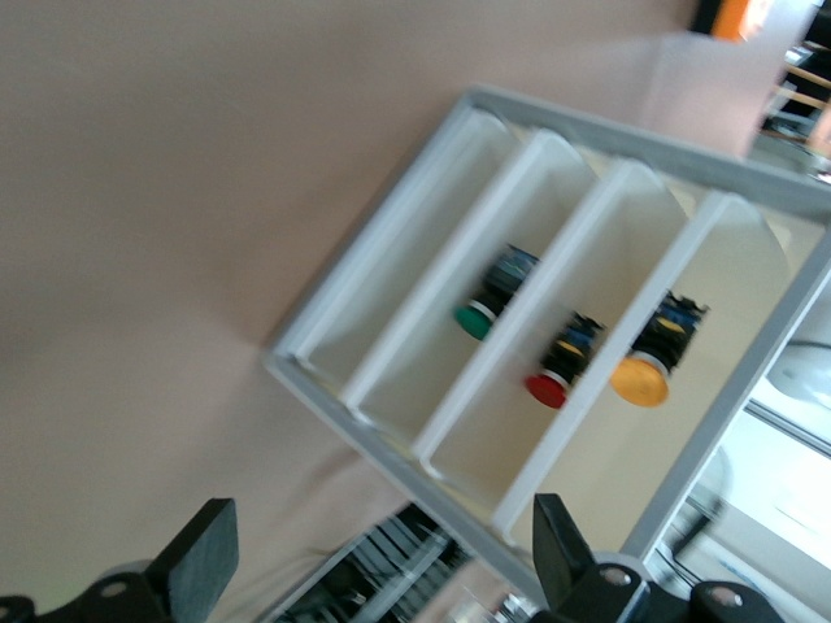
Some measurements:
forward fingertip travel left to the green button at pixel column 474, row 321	23.9 cm
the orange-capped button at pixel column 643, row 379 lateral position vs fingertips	right 14.7 cm
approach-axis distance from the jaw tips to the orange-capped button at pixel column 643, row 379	14.4 cm
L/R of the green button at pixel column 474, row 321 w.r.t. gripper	right
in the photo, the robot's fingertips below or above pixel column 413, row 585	above
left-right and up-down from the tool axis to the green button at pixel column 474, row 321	right 5.3 cm; up 3.8 cm
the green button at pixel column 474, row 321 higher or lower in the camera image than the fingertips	higher
